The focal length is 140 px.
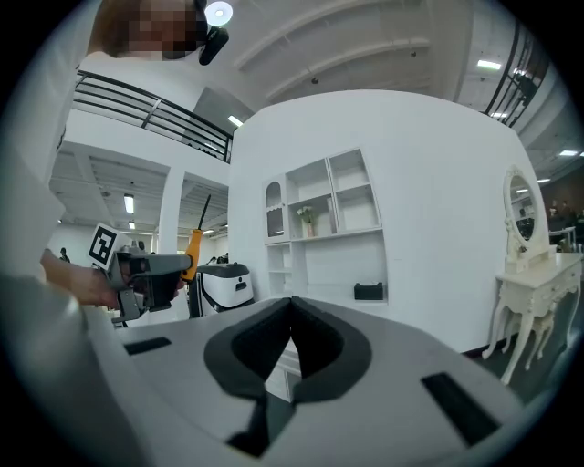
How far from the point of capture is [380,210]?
79.5 cm

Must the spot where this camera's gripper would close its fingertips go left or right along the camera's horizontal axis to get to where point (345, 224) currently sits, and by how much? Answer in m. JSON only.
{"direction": "right", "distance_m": 0.456}

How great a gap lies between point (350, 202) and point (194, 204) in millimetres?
3375

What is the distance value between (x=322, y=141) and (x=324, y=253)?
44.46 inches

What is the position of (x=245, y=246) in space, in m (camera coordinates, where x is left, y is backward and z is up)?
(0.603, -1.766, -0.196)

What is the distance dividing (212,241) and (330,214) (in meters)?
6.444

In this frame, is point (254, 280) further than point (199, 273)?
Yes

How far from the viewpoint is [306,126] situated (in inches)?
54.89

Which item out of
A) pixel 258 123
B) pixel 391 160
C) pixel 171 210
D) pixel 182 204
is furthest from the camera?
pixel 182 204

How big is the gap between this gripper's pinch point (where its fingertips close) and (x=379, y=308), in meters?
0.920

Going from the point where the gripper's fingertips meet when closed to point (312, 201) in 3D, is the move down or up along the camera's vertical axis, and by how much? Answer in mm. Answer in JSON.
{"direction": "up", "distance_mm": 305}

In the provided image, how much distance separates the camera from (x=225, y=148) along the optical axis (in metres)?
2.391

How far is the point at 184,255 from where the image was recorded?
196 millimetres

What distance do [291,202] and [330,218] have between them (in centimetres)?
37.2

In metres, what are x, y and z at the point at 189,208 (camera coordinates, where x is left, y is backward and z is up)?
(2.645, -3.071, 0.611)

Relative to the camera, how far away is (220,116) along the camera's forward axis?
9.821 ft

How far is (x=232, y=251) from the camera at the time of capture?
1.941 meters

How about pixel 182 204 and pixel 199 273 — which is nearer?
pixel 199 273

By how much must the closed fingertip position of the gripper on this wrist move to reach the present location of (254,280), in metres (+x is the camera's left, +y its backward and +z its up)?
(0.453, -1.507, -0.545)

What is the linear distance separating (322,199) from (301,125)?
110.9cm

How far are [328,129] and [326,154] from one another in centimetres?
33.3

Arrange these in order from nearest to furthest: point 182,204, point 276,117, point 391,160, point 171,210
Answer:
point 391,160 → point 171,210 → point 276,117 → point 182,204

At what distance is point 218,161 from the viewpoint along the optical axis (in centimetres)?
210.6

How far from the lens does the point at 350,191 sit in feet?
3.128

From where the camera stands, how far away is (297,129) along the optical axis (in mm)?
1455

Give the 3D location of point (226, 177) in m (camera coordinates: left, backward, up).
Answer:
(1.150, -2.227, 0.971)

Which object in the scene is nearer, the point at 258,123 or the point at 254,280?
the point at 254,280
